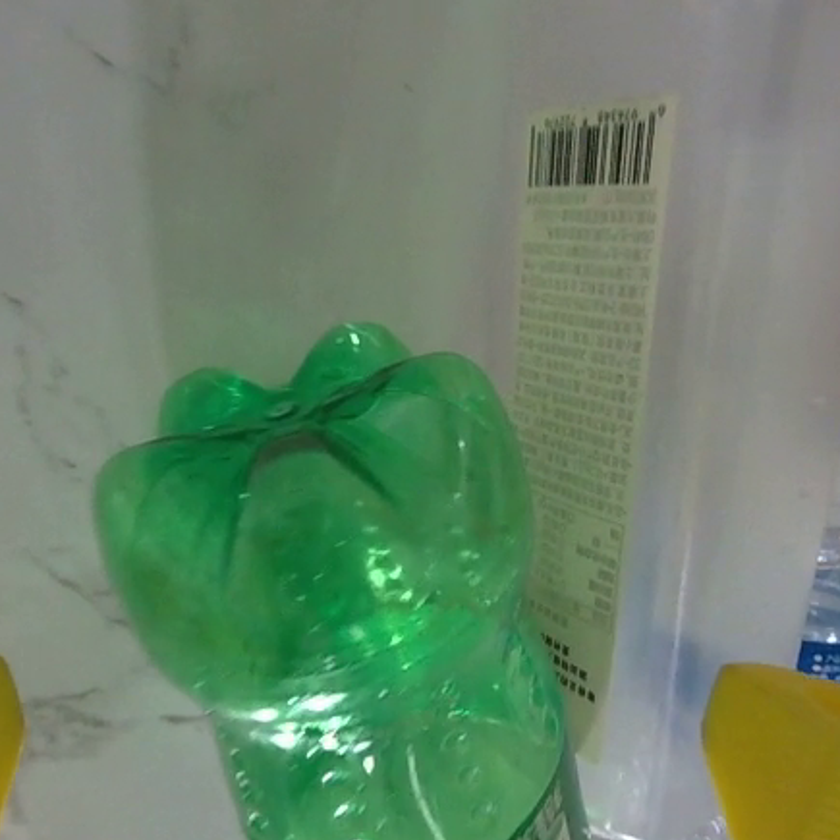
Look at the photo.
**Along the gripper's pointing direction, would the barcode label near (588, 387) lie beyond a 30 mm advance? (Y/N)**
Y

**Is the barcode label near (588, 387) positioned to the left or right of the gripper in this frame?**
right

